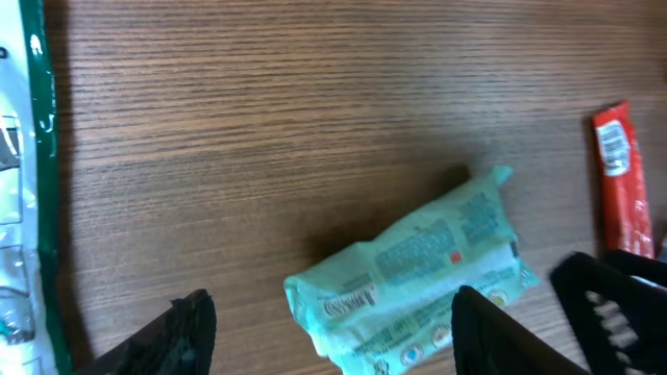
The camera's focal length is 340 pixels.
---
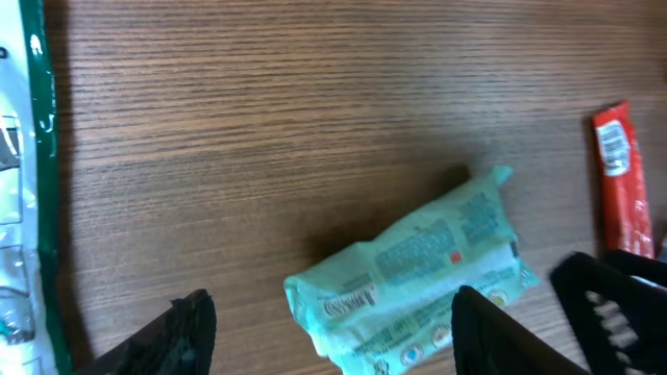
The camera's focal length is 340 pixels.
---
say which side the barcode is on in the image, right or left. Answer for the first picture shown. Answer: right
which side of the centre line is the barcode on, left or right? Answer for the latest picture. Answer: right
